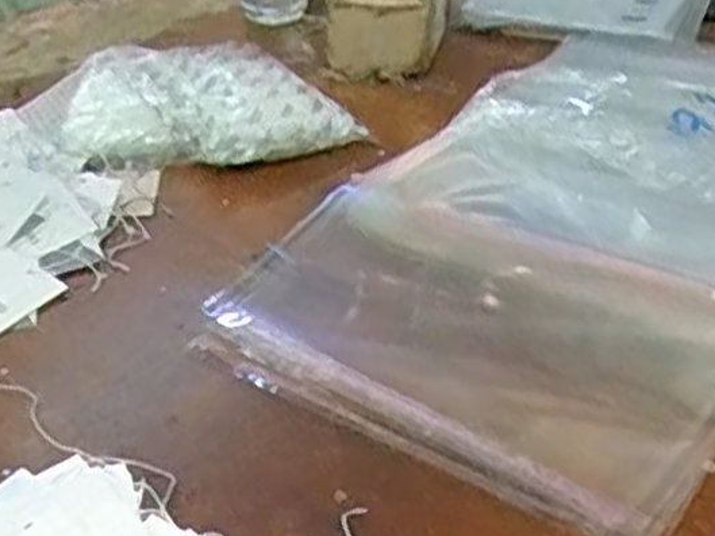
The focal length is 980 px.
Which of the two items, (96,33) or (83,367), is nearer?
(83,367)

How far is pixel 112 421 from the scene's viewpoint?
55.7 centimetres

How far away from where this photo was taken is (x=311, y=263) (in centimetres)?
67.3

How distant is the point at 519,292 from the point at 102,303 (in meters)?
0.278

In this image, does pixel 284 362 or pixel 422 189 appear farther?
pixel 422 189

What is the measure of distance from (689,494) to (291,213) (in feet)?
1.190

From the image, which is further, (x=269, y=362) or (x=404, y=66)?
(x=404, y=66)

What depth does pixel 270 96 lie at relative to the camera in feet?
2.695

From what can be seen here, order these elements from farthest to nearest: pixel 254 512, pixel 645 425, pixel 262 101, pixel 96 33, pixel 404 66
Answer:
pixel 96 33
pixel 404 66
pixel 262 101
pixel 645 425
pixel 254 512

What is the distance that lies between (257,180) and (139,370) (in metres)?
0.253

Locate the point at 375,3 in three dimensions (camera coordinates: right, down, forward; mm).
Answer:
(17, -254, 936)

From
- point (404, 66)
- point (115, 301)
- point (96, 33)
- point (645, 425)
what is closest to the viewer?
point (645, 425)

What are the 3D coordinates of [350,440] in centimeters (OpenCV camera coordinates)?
(-0.4, 9.6, 54.5)

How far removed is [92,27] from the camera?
43.75 inches

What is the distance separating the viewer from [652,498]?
506 mm

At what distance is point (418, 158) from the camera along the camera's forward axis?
29.79 inches

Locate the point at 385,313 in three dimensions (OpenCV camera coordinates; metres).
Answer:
(0.018, 0.029, 0.631)

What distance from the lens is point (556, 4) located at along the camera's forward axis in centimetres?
110.5

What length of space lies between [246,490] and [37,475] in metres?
0.107

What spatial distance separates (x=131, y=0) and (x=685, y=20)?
2.096ft

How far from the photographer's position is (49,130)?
83.0cm

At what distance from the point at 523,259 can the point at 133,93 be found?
0.390 meters

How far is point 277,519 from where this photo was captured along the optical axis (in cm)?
49.8
